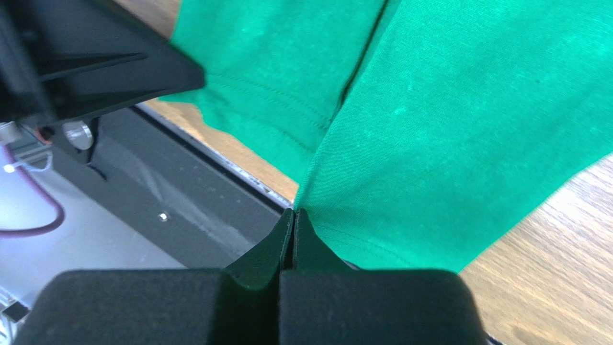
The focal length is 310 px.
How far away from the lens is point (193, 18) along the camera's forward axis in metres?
0.177

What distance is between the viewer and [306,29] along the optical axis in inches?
6.50

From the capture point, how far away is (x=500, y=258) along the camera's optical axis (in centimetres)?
18.6

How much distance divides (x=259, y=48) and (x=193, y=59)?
1.62 inches

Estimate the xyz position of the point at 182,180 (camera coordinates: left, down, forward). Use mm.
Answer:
(103, 5, 257)

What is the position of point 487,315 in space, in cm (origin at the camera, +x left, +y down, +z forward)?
(-12.1, 9.5, 20.8)

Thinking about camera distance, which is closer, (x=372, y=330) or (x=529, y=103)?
(x=372, y=330)

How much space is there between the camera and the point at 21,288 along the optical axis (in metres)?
0.510

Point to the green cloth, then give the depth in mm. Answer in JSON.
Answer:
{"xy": [446, 122], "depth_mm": 150}

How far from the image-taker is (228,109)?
0.650 feet

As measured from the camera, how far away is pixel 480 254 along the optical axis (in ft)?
0.583

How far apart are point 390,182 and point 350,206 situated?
0.080 feet

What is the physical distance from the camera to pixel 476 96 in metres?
0.141

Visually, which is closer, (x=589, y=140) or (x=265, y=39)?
(x=589, y=140)

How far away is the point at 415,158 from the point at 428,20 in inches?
2.51

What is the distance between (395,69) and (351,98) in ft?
0.080

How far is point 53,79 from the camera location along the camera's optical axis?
0.482 ft

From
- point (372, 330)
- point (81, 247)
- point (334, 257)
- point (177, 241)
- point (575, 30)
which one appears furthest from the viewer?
point (81, 247)
